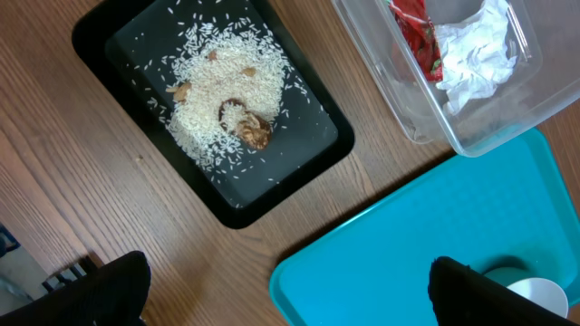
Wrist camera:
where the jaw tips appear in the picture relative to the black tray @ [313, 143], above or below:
below
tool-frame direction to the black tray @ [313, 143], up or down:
down
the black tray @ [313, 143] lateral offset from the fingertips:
right by 1.0 inches
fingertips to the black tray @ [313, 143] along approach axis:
10.6 inches
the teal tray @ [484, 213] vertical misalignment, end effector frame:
down by 6.6 inches
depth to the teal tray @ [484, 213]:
16.0 inches
